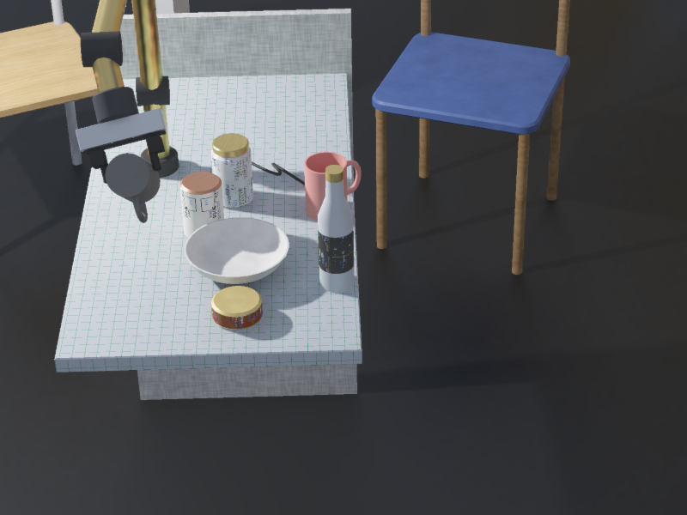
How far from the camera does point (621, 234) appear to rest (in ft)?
14.737

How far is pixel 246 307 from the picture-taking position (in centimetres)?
272.2

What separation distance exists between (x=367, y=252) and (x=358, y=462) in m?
0.841

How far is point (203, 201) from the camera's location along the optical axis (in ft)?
9.473

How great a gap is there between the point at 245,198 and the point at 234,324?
37.6 centimetres

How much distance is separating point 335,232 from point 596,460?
4.179 feet

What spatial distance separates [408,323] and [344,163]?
1267 millimetres

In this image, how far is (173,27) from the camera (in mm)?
3380

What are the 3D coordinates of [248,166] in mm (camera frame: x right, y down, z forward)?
(-174, -167, 2996)

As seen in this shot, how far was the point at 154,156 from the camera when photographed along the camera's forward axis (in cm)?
252.6

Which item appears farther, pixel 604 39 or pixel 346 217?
pixel 604 39

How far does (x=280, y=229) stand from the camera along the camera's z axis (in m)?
2.891

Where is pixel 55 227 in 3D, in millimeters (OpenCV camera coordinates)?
(-804, -83, 4568)

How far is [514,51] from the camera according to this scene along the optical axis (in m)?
4.403

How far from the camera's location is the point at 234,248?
2.915 metres

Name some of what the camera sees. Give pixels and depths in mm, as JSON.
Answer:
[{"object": "mug", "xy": [133, 181], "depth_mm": 2483}, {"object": "can", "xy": [237, 307], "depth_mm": 2722}]

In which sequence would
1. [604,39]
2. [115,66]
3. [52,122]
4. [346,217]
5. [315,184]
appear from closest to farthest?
1. [115,66]
2. [346,217]
3. [315,184]
4. [52,122]
5. [604,39]

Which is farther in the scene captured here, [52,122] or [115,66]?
[52,122]
